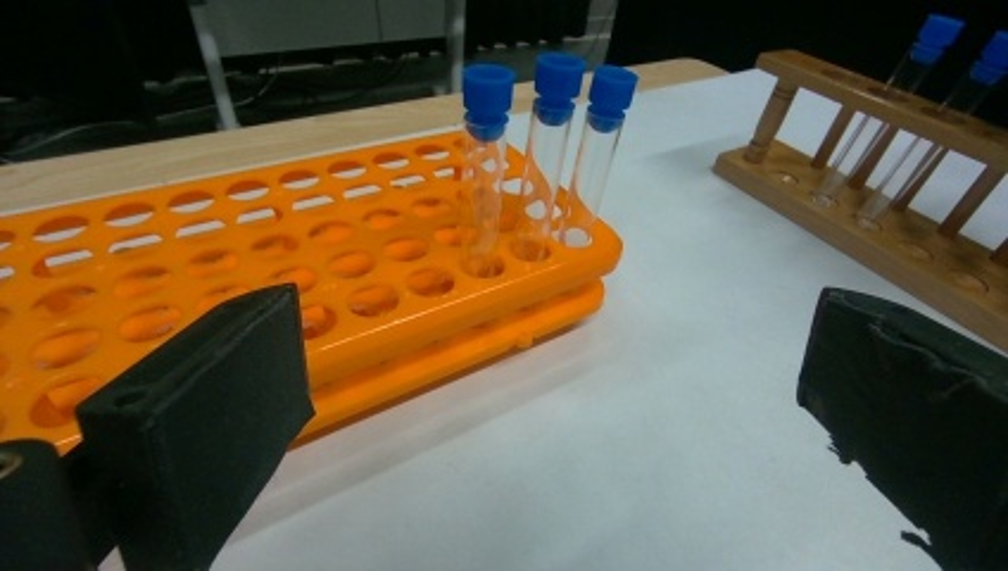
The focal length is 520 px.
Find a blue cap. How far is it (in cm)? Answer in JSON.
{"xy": [488, 77], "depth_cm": 15.5}
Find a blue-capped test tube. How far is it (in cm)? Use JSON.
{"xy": [614, 82], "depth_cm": 17.7}
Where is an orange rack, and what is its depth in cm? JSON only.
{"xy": [334, 222], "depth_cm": 21.7}
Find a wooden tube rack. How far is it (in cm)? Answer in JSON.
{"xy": [947, 267], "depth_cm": 29.2}
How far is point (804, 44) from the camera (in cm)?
99.7
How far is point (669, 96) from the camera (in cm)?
48.9
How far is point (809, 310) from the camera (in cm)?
27.5
